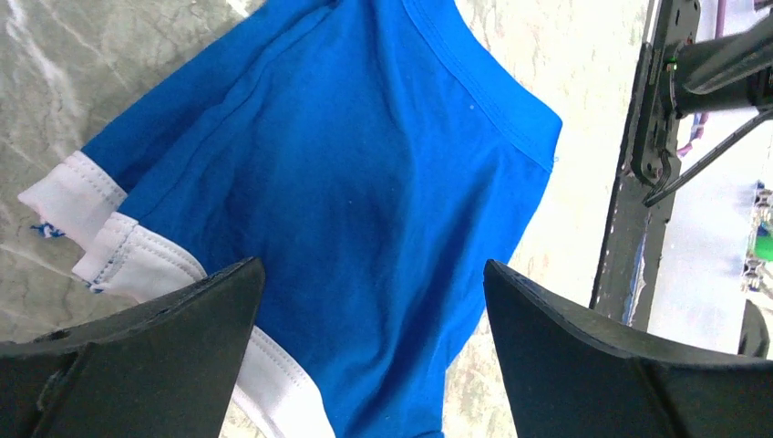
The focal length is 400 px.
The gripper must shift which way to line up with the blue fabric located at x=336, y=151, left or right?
left
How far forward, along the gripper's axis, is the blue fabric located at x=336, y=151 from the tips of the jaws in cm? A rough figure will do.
4
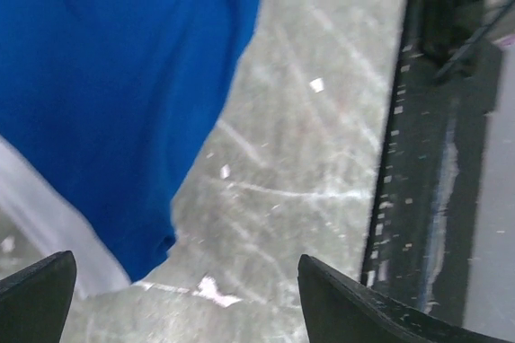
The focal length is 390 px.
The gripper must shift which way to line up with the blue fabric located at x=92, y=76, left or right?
left
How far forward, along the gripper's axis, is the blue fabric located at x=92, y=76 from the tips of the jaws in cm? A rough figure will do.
12
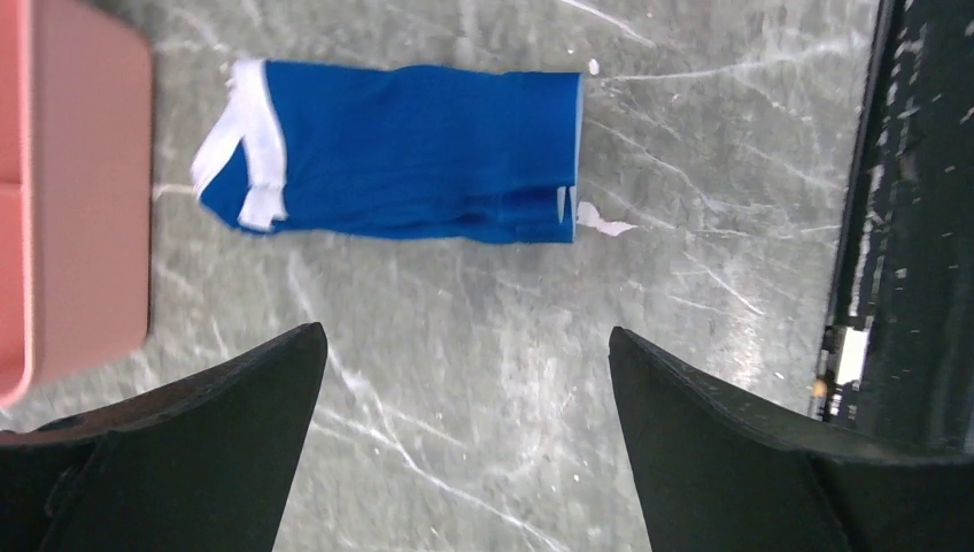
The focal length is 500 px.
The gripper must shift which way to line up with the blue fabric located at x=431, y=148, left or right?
left
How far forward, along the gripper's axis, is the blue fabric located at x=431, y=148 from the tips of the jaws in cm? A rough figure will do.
14
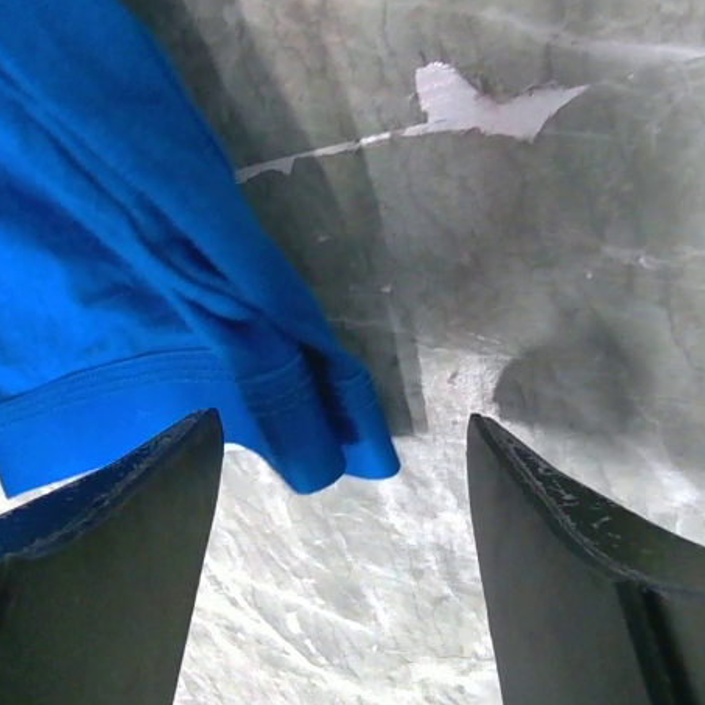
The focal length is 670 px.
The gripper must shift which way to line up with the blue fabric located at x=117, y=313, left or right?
left
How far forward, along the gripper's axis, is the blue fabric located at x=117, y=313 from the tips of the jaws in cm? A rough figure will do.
4
